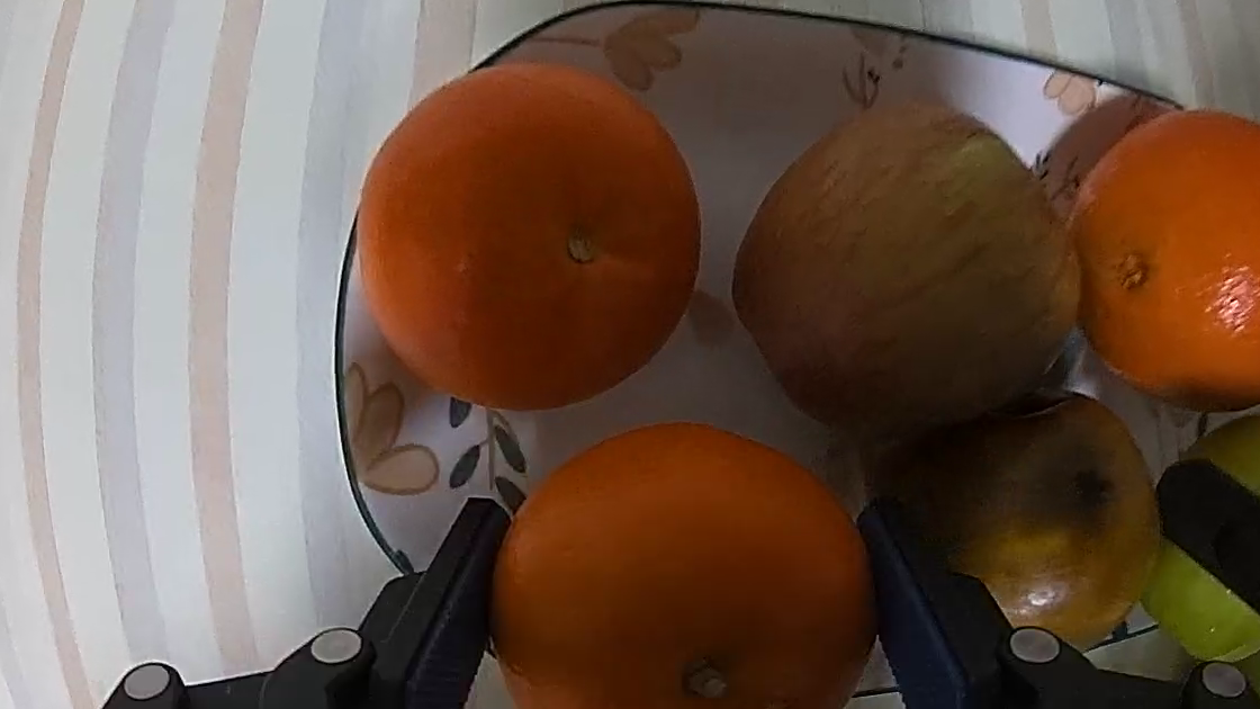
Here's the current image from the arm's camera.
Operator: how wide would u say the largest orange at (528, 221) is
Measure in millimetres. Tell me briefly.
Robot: Close to 59 mm.
